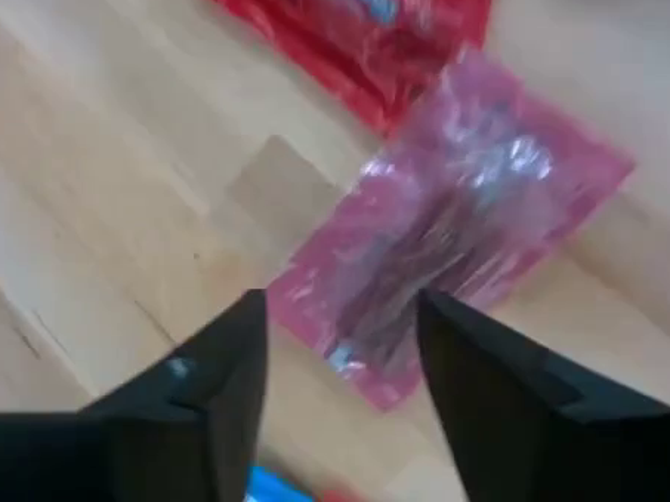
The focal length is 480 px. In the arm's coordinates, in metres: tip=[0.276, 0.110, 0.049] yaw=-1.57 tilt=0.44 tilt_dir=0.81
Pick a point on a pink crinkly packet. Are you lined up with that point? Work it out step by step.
Pink crinkly packet: pixel (453, 243)
Where the gripper would land: (397, 278)
Gap right in the image: about 0.018 m
Gap up in the image: about 0.012 m
Image right, in the arm's axes = (cos(yaw), sin(yaw)) = (cos(-1.57), sin(-1.57)) = (0.001, -1.000)
Image up, in the arm's axes = (-sin(yaw), cos(yaw)) = (1.000, 0.001)
Move = gap right * image right + gap up * image up = 0.018 * (0.001, -1.000) + 0.012 * (1.000, 0.001) = (0.012, -0.018) m
Goal = tip + move = (0.276, 0.110) + (0.012, -0.018) = (0.288, 0.092) m
Distance to move = sqrt(0.012^2 + (-0.018)^2) = 0.022 m
Lined up (within 0.02 m)? 0.022 >= 0.02, so no
